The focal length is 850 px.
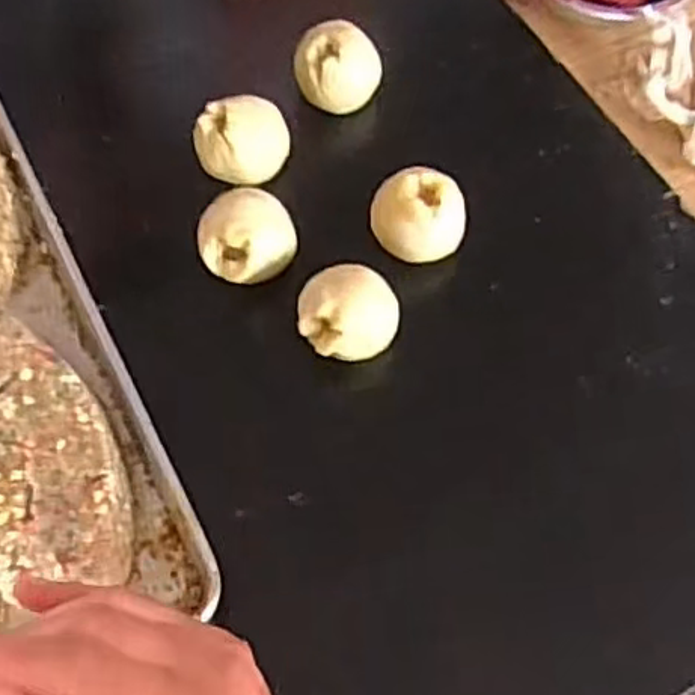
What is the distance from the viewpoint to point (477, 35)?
871 mm

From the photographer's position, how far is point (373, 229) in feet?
2.365

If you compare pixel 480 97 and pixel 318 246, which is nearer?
pixel 318 246

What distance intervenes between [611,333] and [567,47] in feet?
1.085

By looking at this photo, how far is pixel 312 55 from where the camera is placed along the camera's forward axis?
762mm

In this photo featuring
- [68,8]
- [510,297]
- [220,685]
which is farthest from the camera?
[68,8]

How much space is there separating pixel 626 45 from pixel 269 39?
14.74 inches

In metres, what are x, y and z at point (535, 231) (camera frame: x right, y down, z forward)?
(0.164, -0.101, 0.747)

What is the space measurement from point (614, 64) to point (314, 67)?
1.001ft

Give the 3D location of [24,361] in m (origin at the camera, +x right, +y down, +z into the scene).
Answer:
(-0.234, 0.010, 0.620)

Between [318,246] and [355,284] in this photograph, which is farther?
[318,246]

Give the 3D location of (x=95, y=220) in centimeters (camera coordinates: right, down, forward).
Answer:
(-23.7, -11.9, 80.8)

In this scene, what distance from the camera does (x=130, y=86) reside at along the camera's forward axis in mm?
938

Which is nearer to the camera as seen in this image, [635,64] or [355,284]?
[355,284]

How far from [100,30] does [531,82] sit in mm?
460

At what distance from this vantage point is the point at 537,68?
833 mm

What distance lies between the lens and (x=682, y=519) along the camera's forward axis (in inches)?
25.29

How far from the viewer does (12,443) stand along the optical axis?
0.590 meters

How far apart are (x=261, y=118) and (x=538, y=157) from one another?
253 mm

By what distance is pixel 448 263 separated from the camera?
0.731m

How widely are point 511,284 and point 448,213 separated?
3.28 inches

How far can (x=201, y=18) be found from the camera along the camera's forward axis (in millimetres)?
918

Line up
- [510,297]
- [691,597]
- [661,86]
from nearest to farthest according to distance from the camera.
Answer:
[691,597] < [510,297] < [661,86]
